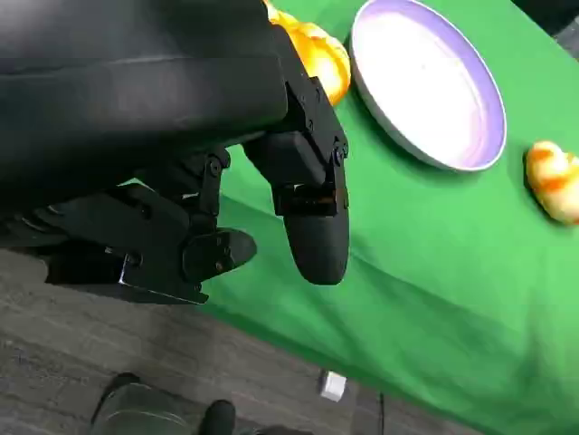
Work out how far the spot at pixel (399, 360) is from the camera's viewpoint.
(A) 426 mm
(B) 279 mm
B
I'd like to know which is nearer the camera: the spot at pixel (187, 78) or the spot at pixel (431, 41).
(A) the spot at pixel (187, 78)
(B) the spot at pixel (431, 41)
A
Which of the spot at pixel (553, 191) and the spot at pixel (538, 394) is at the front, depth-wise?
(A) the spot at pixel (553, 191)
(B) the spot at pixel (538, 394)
B
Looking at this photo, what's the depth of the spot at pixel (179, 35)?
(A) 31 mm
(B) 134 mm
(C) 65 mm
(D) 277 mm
C
